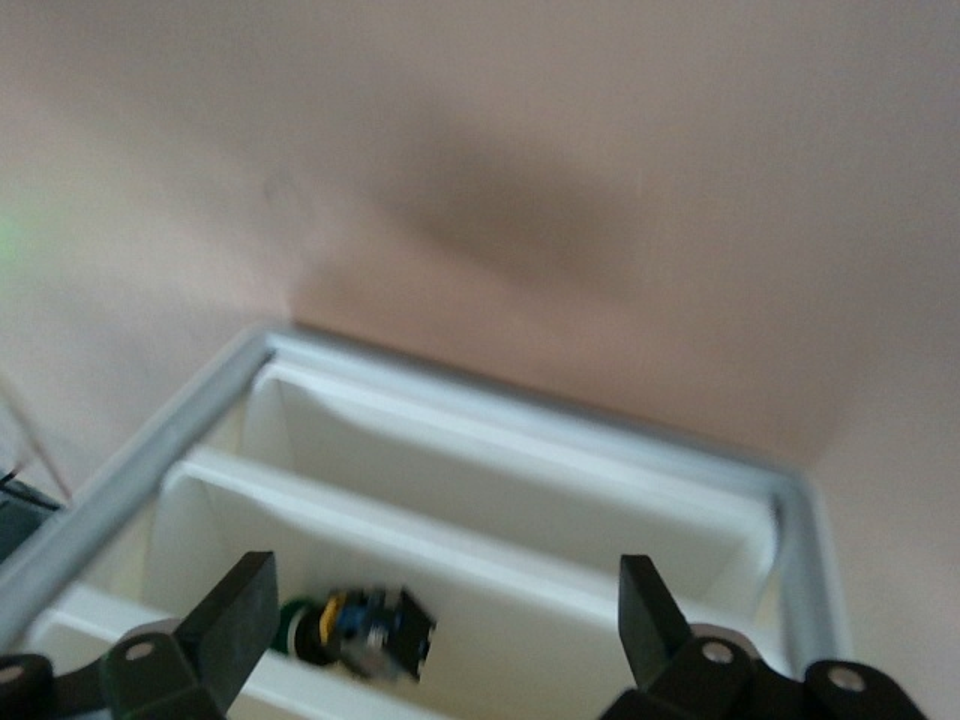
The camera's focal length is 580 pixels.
The straight-line distance between the gripper tips and the drawers at 495,450 is 12.8 cm.
